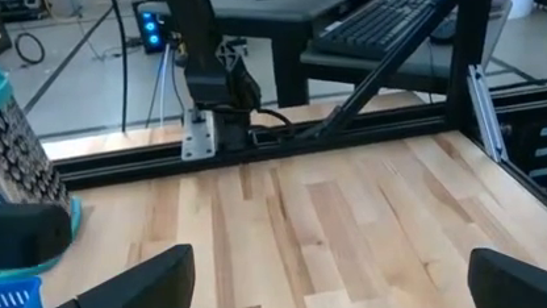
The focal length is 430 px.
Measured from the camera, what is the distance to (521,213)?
0.49 meters

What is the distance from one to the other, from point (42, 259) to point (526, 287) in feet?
0.76

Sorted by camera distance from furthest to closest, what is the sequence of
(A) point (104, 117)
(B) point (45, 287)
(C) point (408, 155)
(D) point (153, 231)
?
(A) point (104, 117)
(C) point (408, 155)
(D) point (153, 231)
(B) point (45, 287)

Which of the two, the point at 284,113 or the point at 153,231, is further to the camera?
the point at 284,113

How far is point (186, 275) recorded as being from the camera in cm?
10.0

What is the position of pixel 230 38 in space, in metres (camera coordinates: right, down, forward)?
(-0.093, -0.254, 0.978)

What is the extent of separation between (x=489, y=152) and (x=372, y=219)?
232 mm

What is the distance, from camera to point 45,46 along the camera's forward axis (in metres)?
4.45

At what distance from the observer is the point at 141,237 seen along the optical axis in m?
0.53

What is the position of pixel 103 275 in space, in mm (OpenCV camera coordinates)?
(-190, 137, 476)

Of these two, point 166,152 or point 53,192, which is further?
point 166,152

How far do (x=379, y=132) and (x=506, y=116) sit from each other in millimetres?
215

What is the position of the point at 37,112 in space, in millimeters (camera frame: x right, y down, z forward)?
(-1679, -290, 3139)

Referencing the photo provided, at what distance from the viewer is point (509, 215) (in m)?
0.49

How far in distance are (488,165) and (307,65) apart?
43.4 cm

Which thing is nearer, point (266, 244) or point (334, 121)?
point (266, 244)

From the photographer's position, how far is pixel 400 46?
0.62 m

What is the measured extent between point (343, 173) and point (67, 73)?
3807 millimetres

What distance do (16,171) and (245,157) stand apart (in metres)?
0.30

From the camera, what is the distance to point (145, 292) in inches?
3.11

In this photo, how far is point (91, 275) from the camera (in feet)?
1.57

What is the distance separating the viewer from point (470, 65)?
0.64 meters

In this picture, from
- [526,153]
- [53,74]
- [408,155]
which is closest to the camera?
[408,155]
